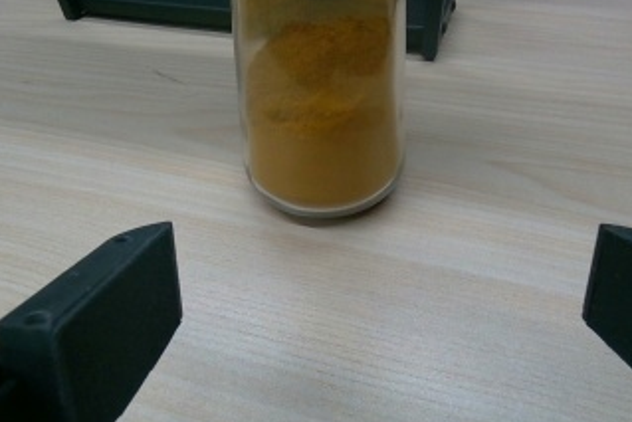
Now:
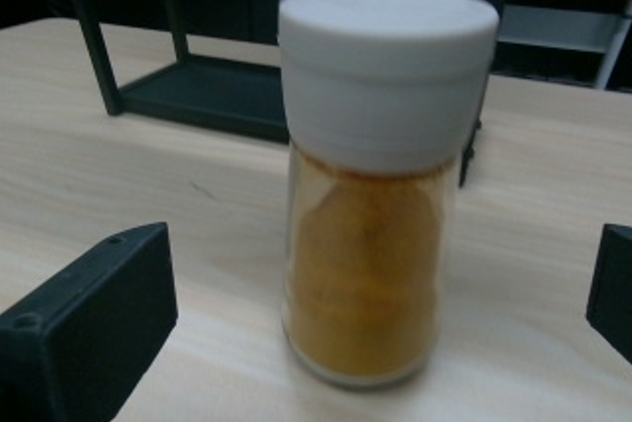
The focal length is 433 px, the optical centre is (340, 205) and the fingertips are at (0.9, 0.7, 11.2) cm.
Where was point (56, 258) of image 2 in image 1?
[18, 139]
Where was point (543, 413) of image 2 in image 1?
[509, 234]
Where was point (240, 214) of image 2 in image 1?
[206, 94]
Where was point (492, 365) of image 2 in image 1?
[458, 199]
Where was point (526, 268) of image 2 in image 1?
[497, 123]
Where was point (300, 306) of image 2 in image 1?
[254, 129]
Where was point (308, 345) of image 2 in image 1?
[268, 176]
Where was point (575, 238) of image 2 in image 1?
[548, 97]
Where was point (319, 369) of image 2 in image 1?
[283, 204]
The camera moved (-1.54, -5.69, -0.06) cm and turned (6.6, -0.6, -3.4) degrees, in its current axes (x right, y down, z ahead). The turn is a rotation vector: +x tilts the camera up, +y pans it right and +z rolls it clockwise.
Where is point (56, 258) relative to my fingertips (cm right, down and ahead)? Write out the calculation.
In image 1: (18, 139)
Lens distortion: small
With the camera's turn undone = (18, 139) rotated by (-6.6, 0.6, 3.4) degrees = (32, 171)
Shift in y = 171 - 258 = -87 px
Pixels from centre = 171 - 205 = -34 px
Depth = (focal length × move down - pixels from centre × move ahead) / shift = (433 × (-5.69) - (-34) × (-0.06)) / (-87) = (-2463.77 - 2.04) / (-87) = -2465.81 / (-87) = 28.3 cm
Right of the camera ≈ -18.8 cm
Down from the camera ≈ 3.5 cm
From the fingertips = (right, down, depth) - fingertips = (-18.8, 3.5, 28.3) - (0.9, 0.7, 11.2) = (-19.7, 2.8, 17.1) cm
Between the fingers? no
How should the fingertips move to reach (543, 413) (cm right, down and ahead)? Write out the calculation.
In image 1: (509, 234)
Lens distortion: small
With the camera's turn undone = (509, 234) rotated by (-6.6, 0.6, 3.4) degrees = (513, 295)
Shift in y = 295 - 413 = -118 px
Pixels from centre = 295 - 205 = 90 px
Depth = (focal length × move down - pixels from centre × move ahead) / shift = (433 × (-5.69) - 90 × (-0.06)) / (-118) = (-2463.77 - (-5.4)) / (-118) = -2458.37 / (-118) = 20.8 cm
Right of the camera ≈ 9.9 cm
Down from the camera ≈ 10.1 cm
From the fingertips = (right, down, depth) - fingertips = (9.9, 10.1, 20.8) - (0.9, 0.7, 11.2) = (9.0, 9.4, 9.6) cm
Between the fingers? no
